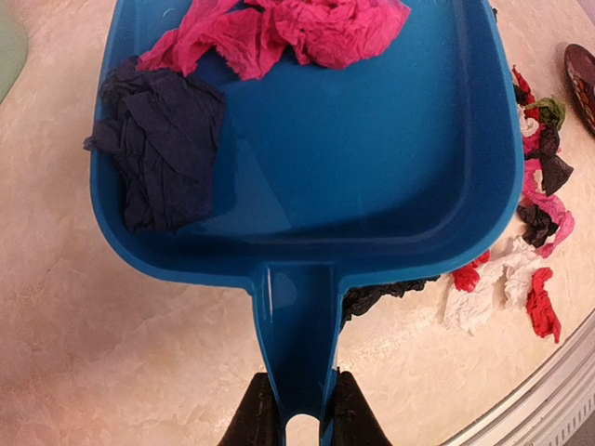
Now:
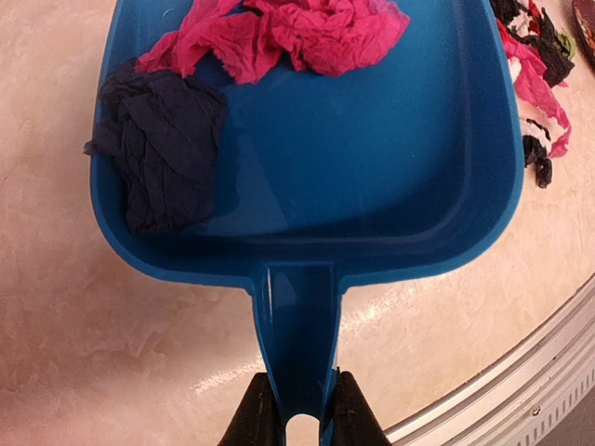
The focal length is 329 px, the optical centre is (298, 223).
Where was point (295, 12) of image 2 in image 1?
moved
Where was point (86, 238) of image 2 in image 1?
[135, 329]
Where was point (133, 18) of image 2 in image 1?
on the gripper
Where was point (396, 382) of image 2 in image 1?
[402, 434]
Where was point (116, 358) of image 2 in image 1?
[166, 426]
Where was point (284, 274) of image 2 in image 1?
moved
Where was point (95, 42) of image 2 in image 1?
hidden
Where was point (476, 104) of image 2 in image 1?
on the gripper
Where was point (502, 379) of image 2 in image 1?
[496, 424]
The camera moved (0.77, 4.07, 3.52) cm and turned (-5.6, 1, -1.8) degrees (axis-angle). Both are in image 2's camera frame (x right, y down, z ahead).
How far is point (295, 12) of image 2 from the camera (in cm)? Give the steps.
Same point in image 1: it moved, so can't triangulate
Depth ≈ 7.5 cm
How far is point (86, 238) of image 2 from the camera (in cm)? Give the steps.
Same point in image 1: (135, 329)
Lens distortion: too large to triangulate
Depth ≈ 16.6 cm
